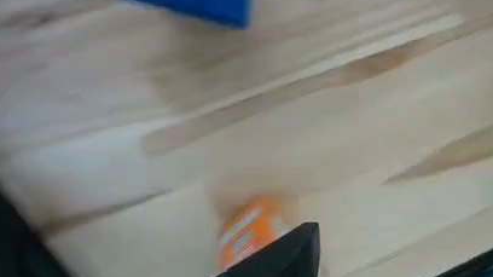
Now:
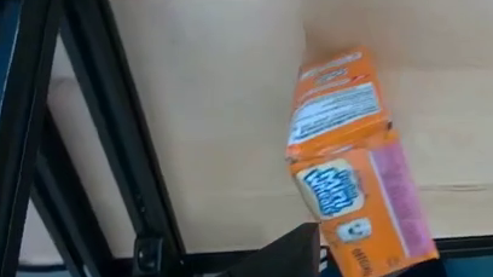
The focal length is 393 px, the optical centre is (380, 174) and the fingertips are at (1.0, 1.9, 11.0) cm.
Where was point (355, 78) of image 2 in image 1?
[258, 240]
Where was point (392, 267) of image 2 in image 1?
out of view
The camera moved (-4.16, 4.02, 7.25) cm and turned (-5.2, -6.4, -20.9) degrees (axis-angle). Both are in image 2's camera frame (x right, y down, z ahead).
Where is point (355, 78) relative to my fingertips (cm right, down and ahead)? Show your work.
Same point in image 1: (258, 240)
Lens distortion: small
Without the rotation = (258, 240) rotated by (5.2, 6.4, 20.9) degrees = (296, 165)
Parallax in y = 165 - 78 = 87 px
Pixels from centre = 165 - 174 = -9 px
Depth = (focal length * move down - pixels from centre * move ahead) / parallax = (393 * 4.02 - (-9) * 7.25) / 87 = (1579.86 - (-65.25)) / 87 = 1645.11 / 87 = 18.9 cm
Right of the camera = (x - centre x) * depth / focal length = (355 - 380) * 18.9 / 393 = -1.2 cm
Down from the camera = (y - centre y) * depth / focal length = (78 - 174) * 18.9 / 393 = -4.6 cm
From the fingertips = (right, down, depth) - fingertips = (-1.2, -4.6, 18.9) - (1.0, 1.9, 11.0) = (-2.2, -6.5, 7.9) cm
Would closing now pinch that exact spot? no
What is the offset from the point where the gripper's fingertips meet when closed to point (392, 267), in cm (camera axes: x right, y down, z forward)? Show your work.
Same point in image 1: out of view, so can't triangulate
Depth by eye: about 16.8 cm
Right of the camera = (x - centre x) * depth / focal length = (392 - 380) * 16.8 / 393 = 0.5 cm
Down from the camera = (y - centre y) * depth / focal length = (267 - 174) * 16.8 / 393 = 4.0 cm
From the fingertips = (right, down, depth) - fingertips = (0.5, 4.0, 16.8) - (1.0, 1.9, 11.0) = (-0.5, 2.1, 5.8) cm
Would closing now pinch that exact spot? no
